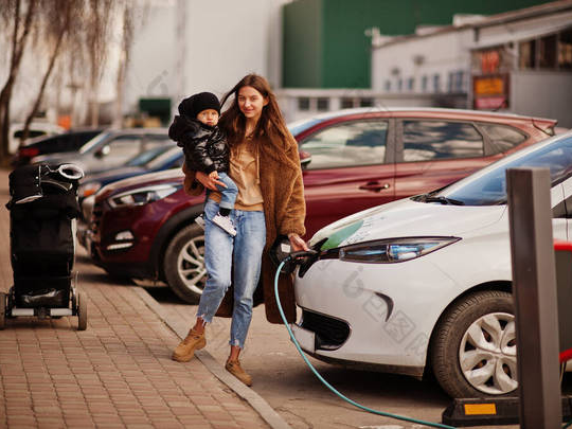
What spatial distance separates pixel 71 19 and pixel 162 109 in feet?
163

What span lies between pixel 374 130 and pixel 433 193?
2.90m

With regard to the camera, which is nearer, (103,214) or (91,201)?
(103,214)

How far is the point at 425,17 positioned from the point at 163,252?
188 feet

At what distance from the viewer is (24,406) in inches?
217

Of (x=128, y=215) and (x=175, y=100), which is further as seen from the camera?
(x=175, y=100)

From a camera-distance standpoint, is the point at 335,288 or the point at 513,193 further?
the point at 335,288

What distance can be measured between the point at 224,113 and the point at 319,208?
10.3ft

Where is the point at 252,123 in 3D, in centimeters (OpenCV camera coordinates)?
(-22, -59, 661)

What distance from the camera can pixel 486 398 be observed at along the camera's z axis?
18.7 feet

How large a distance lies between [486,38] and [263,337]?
3632 cm

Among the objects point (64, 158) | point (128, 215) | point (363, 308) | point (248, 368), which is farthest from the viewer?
point (64, 158)

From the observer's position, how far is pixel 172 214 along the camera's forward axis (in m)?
9.88

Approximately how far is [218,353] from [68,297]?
1.26 metres

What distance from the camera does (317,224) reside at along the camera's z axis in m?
9.73

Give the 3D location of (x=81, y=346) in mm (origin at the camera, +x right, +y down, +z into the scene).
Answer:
(-1451, 938, 7249)

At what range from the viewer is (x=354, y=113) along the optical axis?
10.1m

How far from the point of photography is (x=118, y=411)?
550 centimetres

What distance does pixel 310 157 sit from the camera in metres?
9.31

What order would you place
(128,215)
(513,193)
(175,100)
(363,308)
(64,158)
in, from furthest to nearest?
(175,100)
(64,158)
(128,215)
(363,308)
(513,193)

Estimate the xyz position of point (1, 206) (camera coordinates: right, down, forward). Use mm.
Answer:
(-6145, -183, 22122)

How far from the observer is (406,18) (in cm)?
6523

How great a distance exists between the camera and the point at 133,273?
10073 millimetres
